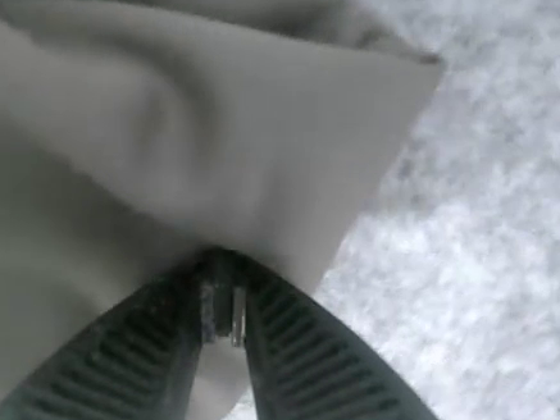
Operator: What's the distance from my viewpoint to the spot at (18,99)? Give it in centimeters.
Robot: 10.5 centimeters
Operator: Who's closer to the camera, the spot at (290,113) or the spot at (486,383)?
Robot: the spot at (290,113)
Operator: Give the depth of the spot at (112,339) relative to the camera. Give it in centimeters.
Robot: 9.6 centimeters
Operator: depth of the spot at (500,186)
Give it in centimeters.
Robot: 12.7 centimeters
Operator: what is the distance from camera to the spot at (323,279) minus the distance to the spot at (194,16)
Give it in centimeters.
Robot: 4.0 centimeters
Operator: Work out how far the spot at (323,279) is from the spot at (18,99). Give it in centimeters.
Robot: 7.9 centimeters
